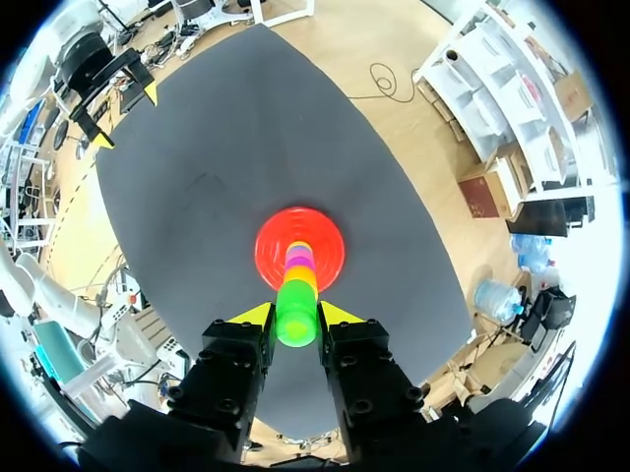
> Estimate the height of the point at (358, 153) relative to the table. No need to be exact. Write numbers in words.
zero centimetres
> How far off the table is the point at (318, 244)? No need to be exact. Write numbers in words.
two centimetres
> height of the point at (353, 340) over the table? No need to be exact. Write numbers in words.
thirty-two centimetres
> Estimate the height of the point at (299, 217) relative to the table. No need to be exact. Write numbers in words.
two centimetres
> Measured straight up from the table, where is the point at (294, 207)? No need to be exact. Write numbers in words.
two centimetres
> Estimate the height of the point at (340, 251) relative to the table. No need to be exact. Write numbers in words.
two centimetres
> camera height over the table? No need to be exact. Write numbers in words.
forty-one centimetres
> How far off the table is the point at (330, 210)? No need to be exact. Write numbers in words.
zero centimetres
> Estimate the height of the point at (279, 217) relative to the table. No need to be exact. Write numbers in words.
two centimetres
